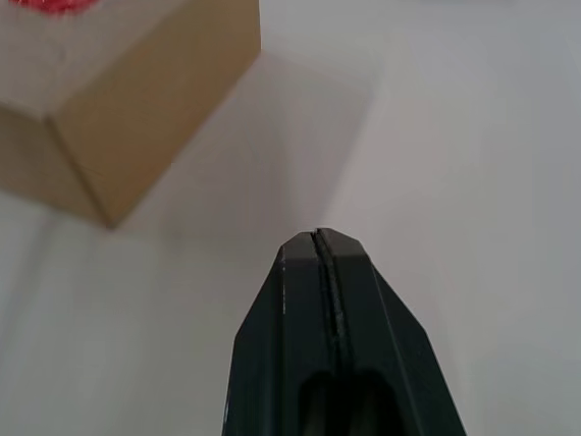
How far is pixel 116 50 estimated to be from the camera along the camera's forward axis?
0.376ft

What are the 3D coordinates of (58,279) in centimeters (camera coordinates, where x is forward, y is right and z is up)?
(14.0, -8.1, -2.1)

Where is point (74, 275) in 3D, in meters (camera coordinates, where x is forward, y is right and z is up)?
(0.141, -0.076, -0.020)

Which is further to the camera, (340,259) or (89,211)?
(89,211)

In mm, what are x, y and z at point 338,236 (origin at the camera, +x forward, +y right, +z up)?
(84, 10, -4)

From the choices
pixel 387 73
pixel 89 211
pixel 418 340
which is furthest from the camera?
pixel 387 73

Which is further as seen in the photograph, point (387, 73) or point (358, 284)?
point (387, 73)

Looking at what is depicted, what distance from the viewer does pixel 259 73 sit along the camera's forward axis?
8.46 inches

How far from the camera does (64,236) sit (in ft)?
0.493

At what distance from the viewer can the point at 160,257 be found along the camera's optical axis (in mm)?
145

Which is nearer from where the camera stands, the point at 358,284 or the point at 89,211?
the point at 358,284

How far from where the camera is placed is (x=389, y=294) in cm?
7.0

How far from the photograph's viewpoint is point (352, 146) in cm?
18.1

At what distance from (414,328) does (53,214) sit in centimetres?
14.6

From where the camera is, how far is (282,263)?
7.4cm

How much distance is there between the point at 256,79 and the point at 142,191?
0.300ft

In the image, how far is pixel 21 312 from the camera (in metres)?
0.134

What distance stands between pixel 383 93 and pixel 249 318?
0.166 metres

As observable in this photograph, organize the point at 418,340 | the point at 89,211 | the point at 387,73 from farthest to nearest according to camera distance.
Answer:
the point at 387,73 → the point at 89,211 → the point at 418,340

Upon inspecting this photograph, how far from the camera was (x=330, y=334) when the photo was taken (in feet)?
0.199

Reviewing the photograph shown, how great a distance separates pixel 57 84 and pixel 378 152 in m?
0.124

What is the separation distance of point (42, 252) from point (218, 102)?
101mm

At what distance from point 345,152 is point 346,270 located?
0.117 m
